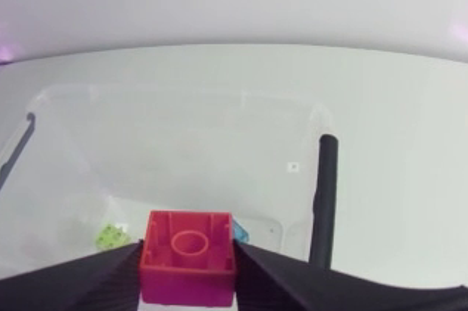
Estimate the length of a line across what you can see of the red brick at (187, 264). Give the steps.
Physical size ≈ 3.2 cm
Edge pixels: (185, 306), (190, 211)
Apparent size = √((190 − 185)² + (306 − 211)²) = 95 px
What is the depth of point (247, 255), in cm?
8.9
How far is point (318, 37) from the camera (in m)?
0.545
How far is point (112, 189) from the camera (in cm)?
42.6
